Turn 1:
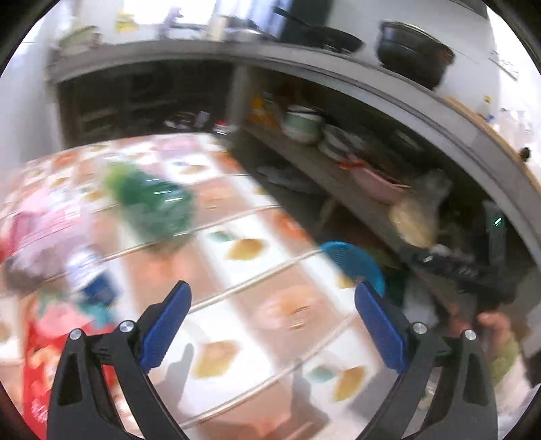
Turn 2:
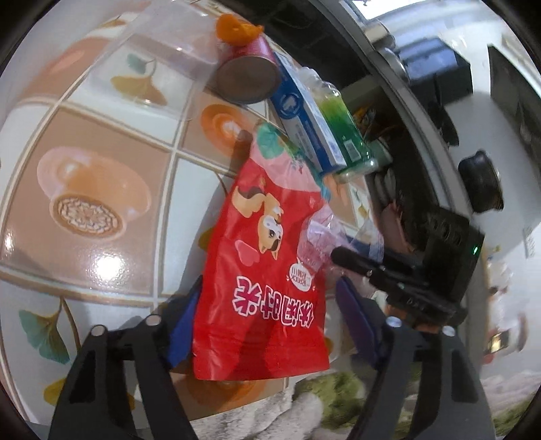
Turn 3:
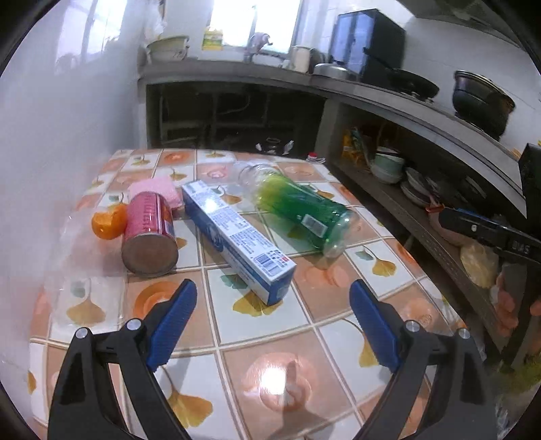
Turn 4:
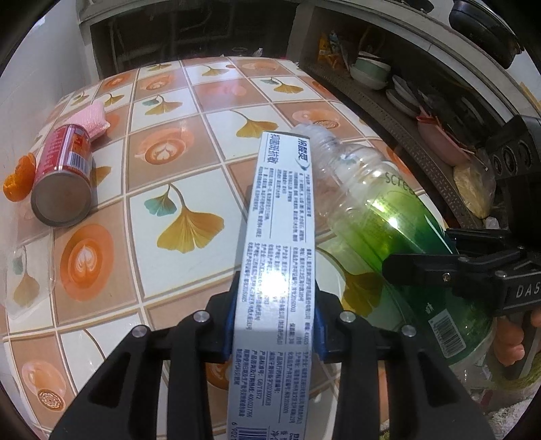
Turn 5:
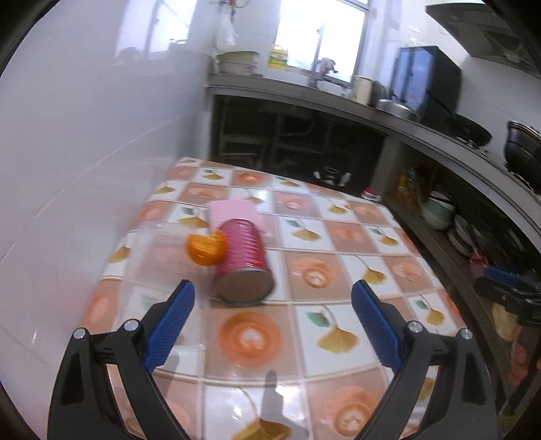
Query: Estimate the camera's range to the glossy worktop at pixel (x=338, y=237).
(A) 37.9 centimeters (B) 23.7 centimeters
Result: A
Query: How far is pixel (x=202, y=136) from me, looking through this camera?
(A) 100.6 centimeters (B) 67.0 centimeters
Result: A
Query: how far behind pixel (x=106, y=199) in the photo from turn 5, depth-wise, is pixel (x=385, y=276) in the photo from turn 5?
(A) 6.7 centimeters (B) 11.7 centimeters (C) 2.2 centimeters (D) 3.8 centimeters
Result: A
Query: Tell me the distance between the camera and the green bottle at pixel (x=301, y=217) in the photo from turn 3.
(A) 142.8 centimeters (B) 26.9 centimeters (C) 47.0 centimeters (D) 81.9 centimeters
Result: B
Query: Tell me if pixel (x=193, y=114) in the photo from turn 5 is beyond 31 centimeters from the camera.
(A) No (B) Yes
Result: B
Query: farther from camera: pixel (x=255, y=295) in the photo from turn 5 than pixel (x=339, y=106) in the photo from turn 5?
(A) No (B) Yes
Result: A
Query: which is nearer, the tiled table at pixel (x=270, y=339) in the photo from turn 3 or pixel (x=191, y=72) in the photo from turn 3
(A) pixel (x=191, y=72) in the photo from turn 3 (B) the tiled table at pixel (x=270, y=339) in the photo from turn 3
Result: B
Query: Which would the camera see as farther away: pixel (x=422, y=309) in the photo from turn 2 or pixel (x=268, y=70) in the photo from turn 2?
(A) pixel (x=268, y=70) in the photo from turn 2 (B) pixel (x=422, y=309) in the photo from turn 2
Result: A
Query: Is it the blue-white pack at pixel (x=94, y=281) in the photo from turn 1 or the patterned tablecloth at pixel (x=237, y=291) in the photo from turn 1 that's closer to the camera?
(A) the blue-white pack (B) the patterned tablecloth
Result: A
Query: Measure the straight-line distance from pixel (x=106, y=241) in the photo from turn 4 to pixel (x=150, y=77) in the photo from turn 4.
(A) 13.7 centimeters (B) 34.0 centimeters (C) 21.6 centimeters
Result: B
